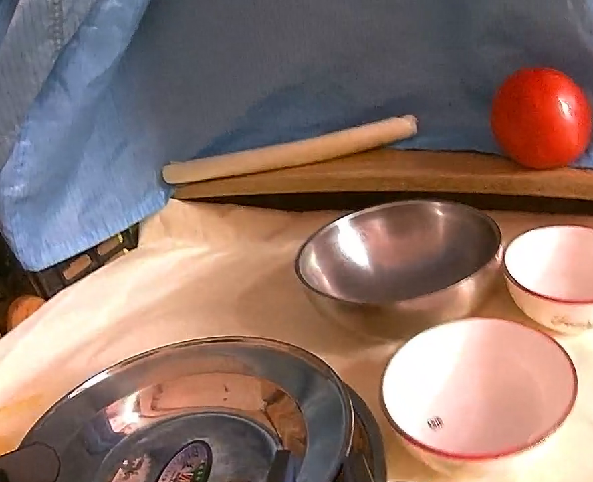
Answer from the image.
The depth of the spot at (404,197) is 380 mm.
From the lens, the spot at (264,349) is about 217 mm away.
The spot at (77,73) has a depth from the camera of 359 mm.
The z-distance from the camera to the spot at (281,122) is 456 mm.
The spot at (101,305) has a depth from the camera of 412 mm.
In camera coordinates, the spot at (200,153) has a depth of 477 mm.
